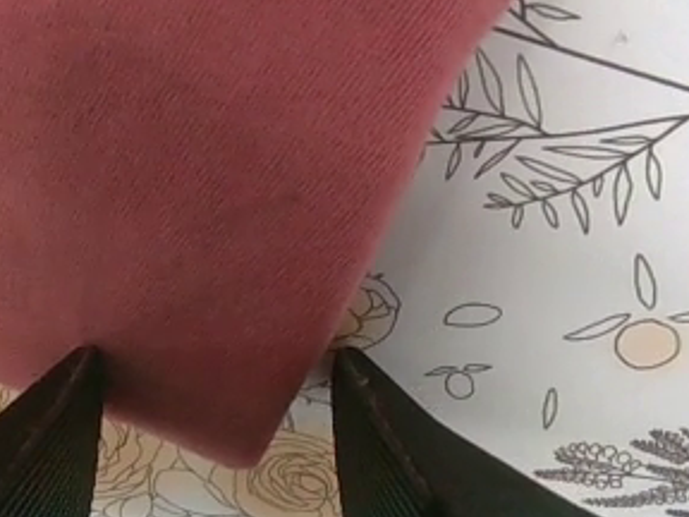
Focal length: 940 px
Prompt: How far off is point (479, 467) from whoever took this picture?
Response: 0.098 meters or so.

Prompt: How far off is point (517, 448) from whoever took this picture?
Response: 0.159 meters or so.

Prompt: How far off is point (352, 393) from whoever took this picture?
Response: 0.127 meters or so.

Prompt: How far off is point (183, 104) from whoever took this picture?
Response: 0.115 meters or so.

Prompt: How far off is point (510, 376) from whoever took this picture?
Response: 0.151 meters or so.

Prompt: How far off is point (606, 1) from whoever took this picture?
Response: 0.117 meters or so.

